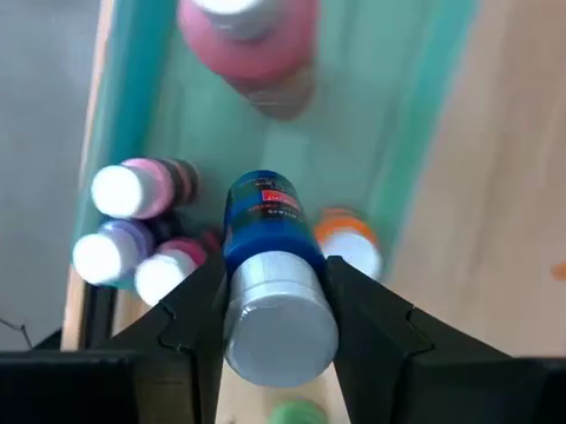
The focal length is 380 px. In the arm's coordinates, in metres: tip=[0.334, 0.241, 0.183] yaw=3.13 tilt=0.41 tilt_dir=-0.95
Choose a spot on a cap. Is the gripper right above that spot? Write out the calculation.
Cap: pixel (282, 333)
Where the gripper would land: (277, 281)
Gap right in the image ≈ 0.006 m
Gap up in the image ≈ -0.006 m
Image right, in the arm's axes = (cos(yaw), sin(yaw)) = (cos(3.13), sin(3.13)) = (-1.000, 0.012)
Image up, in the arm's axes = (-sin(yaw), cos(yaw)) = (-0.012, -1.000)
Move = gap right × image right + gap up × image up = 0.006 × (-1.000, 0.012) + (-0.006) × (-0.012, -1.000) = (-0.006, 0.006) m
Goal = tip + move = (0.334, 0.241) + (-0.006, 0.006) = (0.328, 0.247) m
Distance to move = √((-0.006)² + 0.006²) = 0.008 m
Lined up (within 0.02 m)? 0.008 < 0.02, so yes
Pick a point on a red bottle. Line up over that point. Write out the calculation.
Red bottle: pixel (248, 35)
Where the gripper would land: (277, 281)
Gap right in the image ≈ -0.011 m
Gap up in the image ≈ 0.077 m
Image right, in the arm's axes = (cos(yaw), sin(yaw)) = (cos(3.13), sin(3.13)) = (-1.000, 0.012)
Image up, in the arm's axes = (-sin(yaw), cos(yaw)) = (-0.012, -1.000)
Move = gap right × image right + gap up × image up = -0.011 × (-1.000, 0.012) + 0.077 × (-0.012, -1.000) = (0.010, -0.077) m
Goal = tip + move = (0.334, 0.241) + (0.010, -0.077) = (0.344, 0.164) m
Distance to move = √(0.010² + (-0.077)²) = 0.078 m
Already lined up (within 0.02 m)? 0.078 ≥ 0.02, so no
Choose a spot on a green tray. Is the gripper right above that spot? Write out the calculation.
Green tray: pixel (348, 152)
Where the gripper would land: (277, 281)
Gap right in the image ≈ 0.022 m
Gap up in the image ≈ 0.059 m
Image right, in the arm's axes = (cos(yaw), sin(yaw)) = (cos(3.13), sin(3.13)) = (-1.000, 0.012)
Image up, in the arm's axes = (-sin(yaw), cos(yaw)) = (-0.012, -1.000)
Move = gap right × image right + gap up × image up = 0.022 × (-1.000, 0.012) + 0.059 × (-0.012, -1.000) = (-0.023, -0.059) m
Goal = tip + move = (0.334, 0.241) + (-0.023, -0.059) = (0.311, 0.182) m
Distance to move = √((-0.023)² + (-0.059)²) = 0.063 m
Lined up (within 0.02 m)? 0.063 ≥ 0.02, so no
